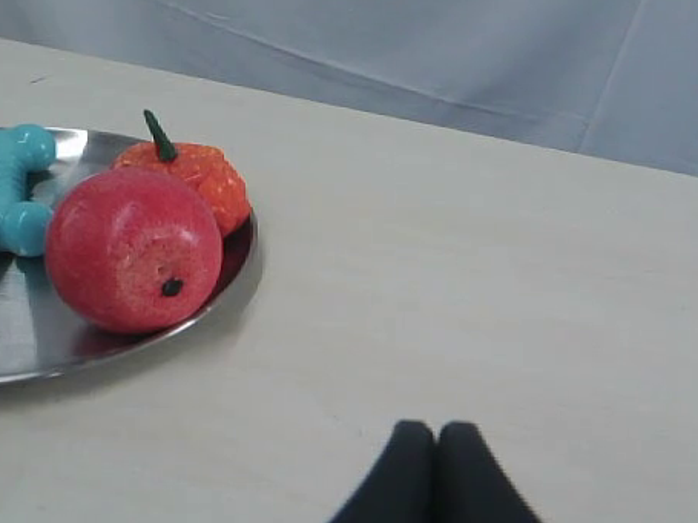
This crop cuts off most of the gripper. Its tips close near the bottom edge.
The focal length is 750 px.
Compared with the jaws, the bone at <0, 187> is off to the left.
The forward offset of the bone at <0, 187> from the gripper's fingertips along the tool axis is 34 cm.
